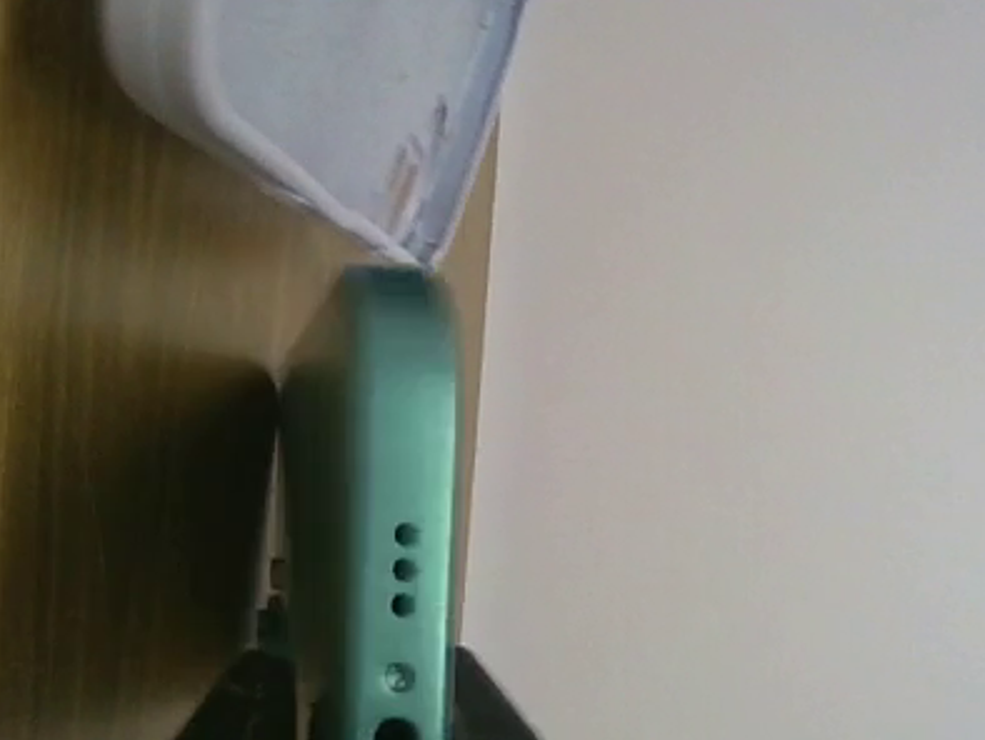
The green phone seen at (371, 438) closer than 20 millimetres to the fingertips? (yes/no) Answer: no
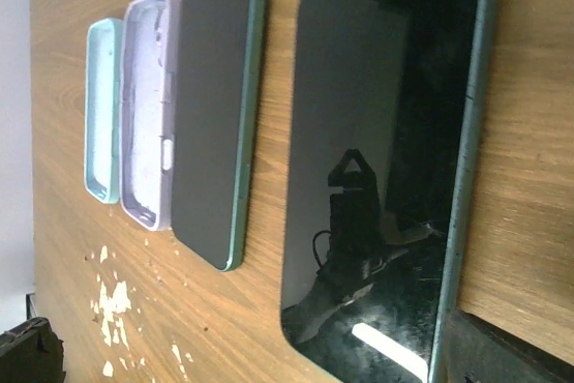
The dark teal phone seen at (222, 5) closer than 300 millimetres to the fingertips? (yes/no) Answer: yes
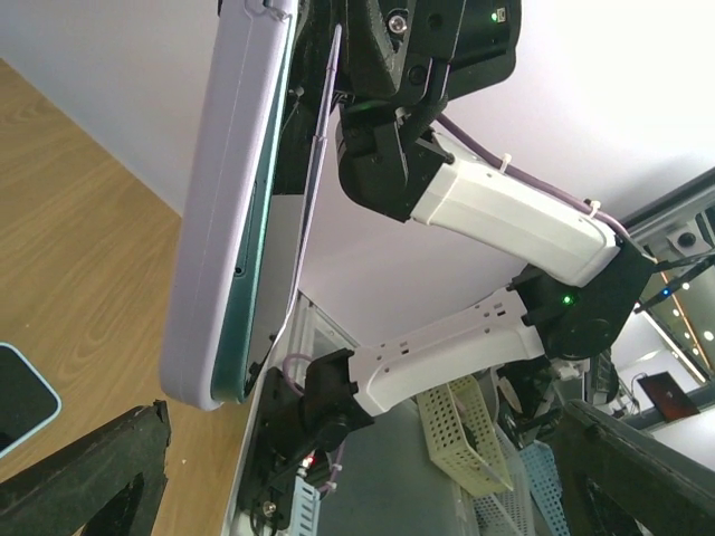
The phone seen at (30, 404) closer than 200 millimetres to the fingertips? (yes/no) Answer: no
